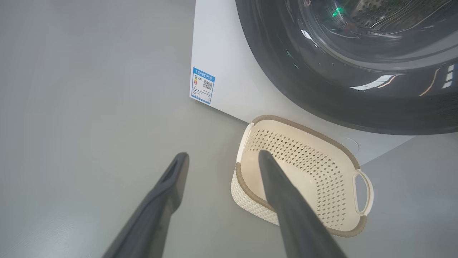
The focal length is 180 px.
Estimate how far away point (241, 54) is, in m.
0.38
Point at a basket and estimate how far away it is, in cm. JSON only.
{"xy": [311, 143], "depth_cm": 43.9}
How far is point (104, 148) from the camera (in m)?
0.41
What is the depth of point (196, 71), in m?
0.46
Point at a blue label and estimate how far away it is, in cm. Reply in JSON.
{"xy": [203, 85], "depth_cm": 48.9}
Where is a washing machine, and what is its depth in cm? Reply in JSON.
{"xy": [229, 53], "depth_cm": 39.2}
